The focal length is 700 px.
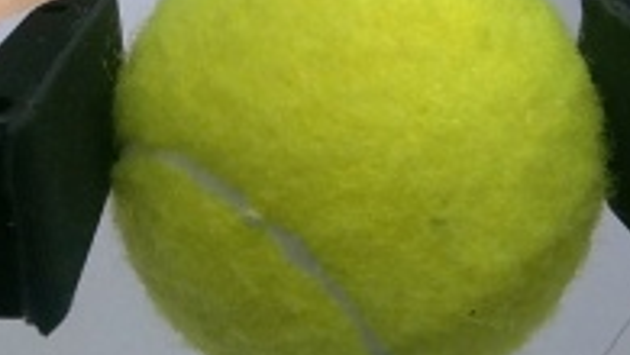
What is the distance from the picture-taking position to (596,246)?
0.311m

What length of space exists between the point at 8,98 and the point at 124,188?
2.5cm

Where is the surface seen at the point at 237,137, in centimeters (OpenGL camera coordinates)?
(-0.9, 0.5, -8.5)

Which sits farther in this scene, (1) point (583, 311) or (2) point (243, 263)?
(1) point (583, 311)

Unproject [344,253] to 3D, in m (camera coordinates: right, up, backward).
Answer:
(0.003, -0.009, -0.085)

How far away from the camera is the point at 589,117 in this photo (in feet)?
0.316

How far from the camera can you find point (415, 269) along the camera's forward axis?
3.36 inches

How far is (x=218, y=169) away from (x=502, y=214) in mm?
35

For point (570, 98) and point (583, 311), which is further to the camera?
point (583, 311)

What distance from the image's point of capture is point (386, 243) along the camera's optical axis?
8.4cm

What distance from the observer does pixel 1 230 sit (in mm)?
79

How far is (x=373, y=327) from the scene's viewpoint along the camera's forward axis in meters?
0.088

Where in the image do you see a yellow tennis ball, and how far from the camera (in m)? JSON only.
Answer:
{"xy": [357, 150], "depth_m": 0.082}

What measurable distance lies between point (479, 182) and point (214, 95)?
0.034 meters

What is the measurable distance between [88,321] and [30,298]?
0.189m

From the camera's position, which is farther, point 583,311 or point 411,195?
point 583,311

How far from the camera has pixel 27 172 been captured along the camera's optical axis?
3.03 inches

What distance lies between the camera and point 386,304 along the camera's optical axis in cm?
8.7
